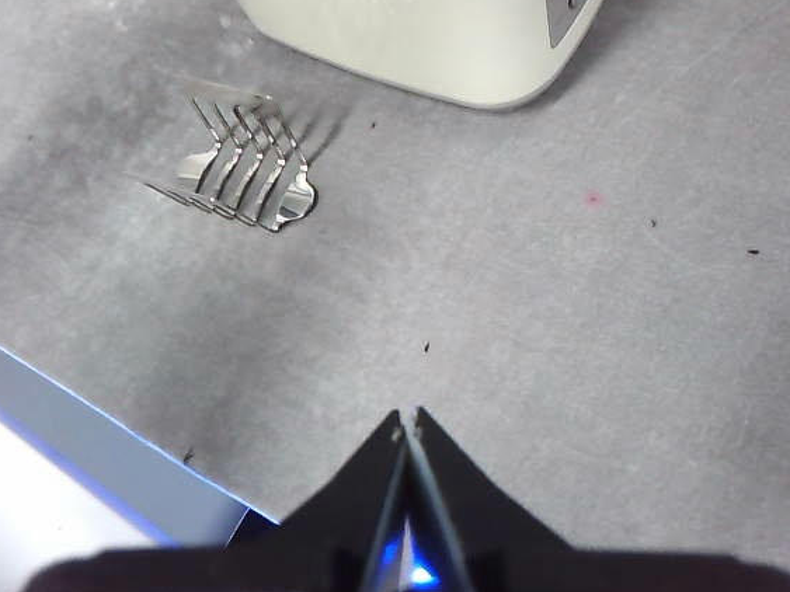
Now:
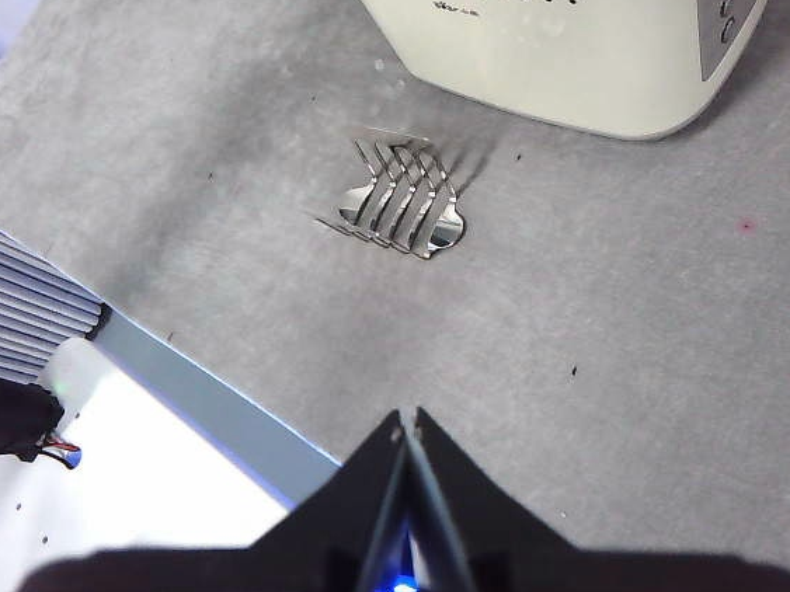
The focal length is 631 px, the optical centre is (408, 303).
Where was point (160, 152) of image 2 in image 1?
out of view
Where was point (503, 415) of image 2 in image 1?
[353, 397]
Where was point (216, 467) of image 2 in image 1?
[29, 471]
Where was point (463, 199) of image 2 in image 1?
[315, 168]
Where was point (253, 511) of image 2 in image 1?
[72, 518]
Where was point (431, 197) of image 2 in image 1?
[280, 165]
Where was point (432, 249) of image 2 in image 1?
[281, 220]
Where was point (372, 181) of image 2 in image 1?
[215, 147]
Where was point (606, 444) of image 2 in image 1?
[457, 422]
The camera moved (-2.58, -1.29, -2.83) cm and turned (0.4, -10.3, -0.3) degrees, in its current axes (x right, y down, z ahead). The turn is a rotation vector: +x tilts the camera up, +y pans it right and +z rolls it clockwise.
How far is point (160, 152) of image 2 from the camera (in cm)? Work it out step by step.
Same point in image 1: out of view, so can't triangulate
Depth ≈ 65.4 cm
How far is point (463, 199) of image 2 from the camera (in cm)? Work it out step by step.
Same point in image 1: (315, 168)
Lens distortion: small
Without the rotation = (315, 168) rotated by (-0.4, 10.3, 0.3) degrees = (430, 174)
Disparity in x = 430 - 463 = -33 px
Pixels from centre = 430 - 408 = 22 px
Depth = (focal length × move right - pixels from centre × move ahead) / disparity = (631 × (-2.58) - 22 × (-2.83)) / (-33) = (-1627.98 - (-62.26)) / (-33) = -1565.72 / (-33) = 47.4 cm
